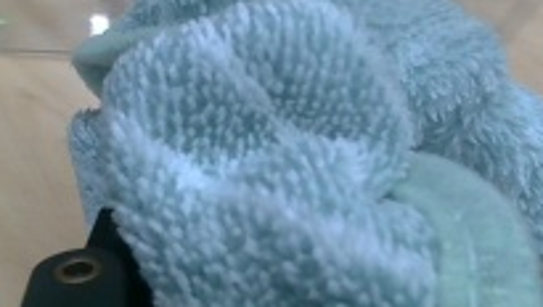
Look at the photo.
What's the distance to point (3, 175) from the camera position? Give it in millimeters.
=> 224mm.
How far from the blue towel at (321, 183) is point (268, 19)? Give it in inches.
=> 0.9in.
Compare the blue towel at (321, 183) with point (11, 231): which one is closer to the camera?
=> The blue towel at (321, 183).
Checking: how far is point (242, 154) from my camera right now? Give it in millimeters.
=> 78mm.
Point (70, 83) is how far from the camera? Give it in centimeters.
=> 24.3cm.
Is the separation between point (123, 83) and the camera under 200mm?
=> Yes.
